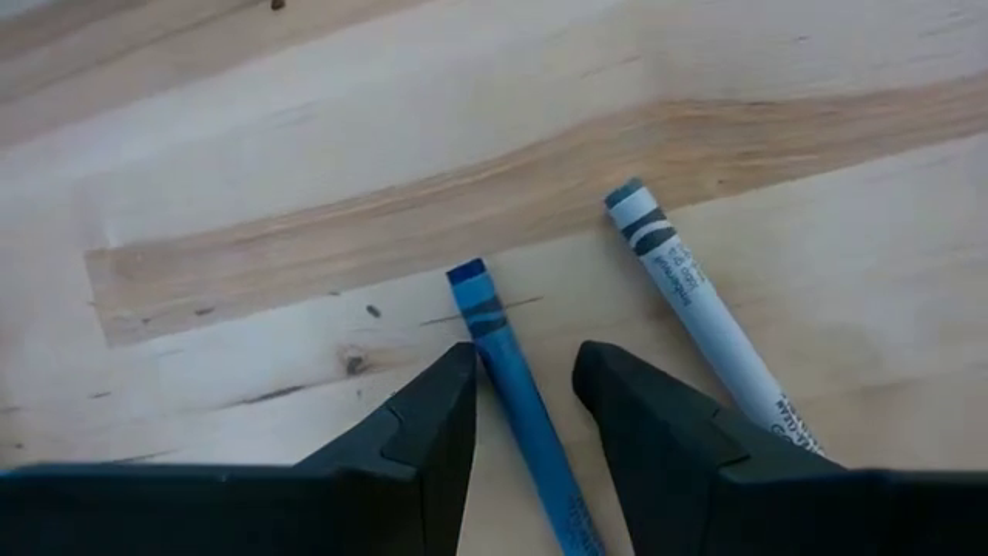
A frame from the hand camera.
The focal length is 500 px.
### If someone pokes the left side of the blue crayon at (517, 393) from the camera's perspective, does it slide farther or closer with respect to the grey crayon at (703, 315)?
closer

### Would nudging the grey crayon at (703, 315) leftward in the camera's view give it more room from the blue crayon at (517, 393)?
no

